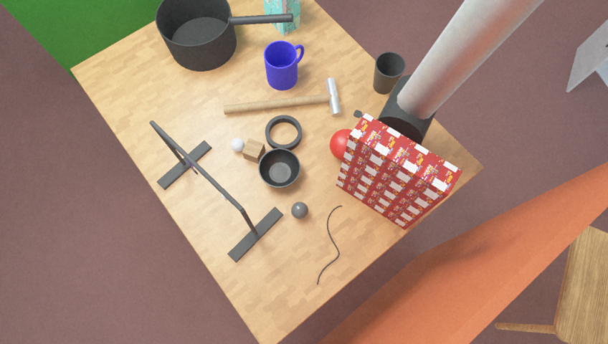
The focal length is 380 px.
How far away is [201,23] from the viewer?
1.145 meters

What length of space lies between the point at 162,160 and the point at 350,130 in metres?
0.491

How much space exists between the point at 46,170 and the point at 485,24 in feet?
7.097

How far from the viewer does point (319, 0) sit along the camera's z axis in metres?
2.386

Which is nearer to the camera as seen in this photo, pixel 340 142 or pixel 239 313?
pixel 239 313

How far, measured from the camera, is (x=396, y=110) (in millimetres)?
801

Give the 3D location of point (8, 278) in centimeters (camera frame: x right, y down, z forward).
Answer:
(-138.9, 50.0, 179.9)

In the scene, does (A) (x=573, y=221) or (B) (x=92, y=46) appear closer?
(A) (x=573, y=221)

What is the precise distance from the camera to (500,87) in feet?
7.140

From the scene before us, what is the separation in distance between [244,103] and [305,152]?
212 millimetres

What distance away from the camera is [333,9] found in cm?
236.2

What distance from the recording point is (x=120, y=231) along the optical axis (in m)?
1.880

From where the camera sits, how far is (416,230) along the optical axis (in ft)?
6.203

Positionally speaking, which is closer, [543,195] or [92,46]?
[543,195]

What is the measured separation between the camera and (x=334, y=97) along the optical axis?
40.74 inches

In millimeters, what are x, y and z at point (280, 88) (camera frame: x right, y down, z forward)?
(-64, -231, 1060)

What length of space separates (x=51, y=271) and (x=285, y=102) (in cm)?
153.2
